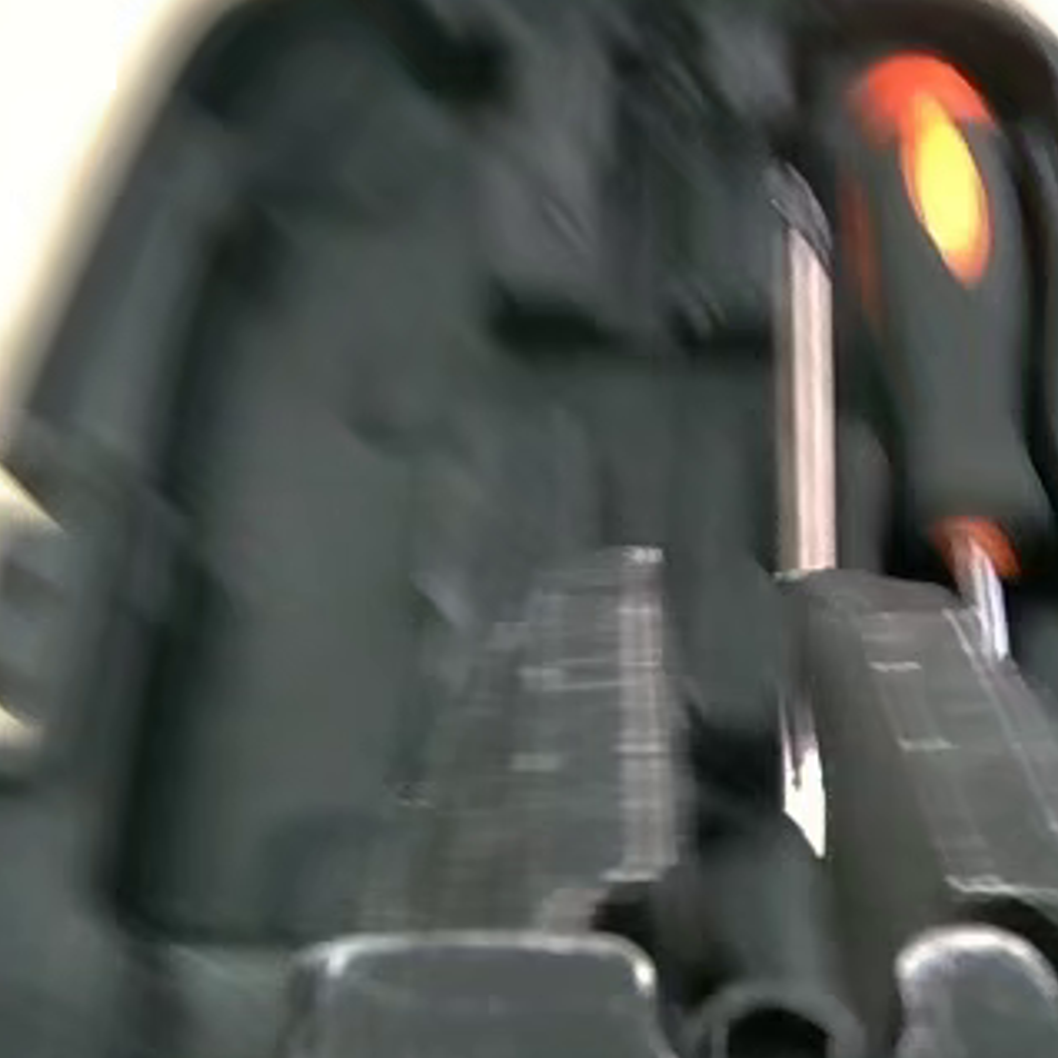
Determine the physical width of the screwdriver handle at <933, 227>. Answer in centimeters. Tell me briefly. The physical width of the screwdriver handle at <933, 227> comes out to 2.2 cm.
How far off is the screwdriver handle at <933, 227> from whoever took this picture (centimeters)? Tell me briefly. The screwdriver handle at <933, 227> sits 18.4 cm from the camera.
